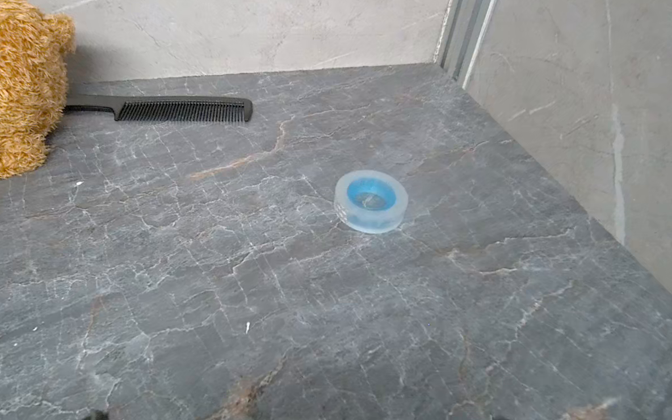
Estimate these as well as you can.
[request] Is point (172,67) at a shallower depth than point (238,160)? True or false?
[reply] False.
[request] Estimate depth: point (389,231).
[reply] ~0.266 metres.
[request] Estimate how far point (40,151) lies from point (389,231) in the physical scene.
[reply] ~0.269 metres.
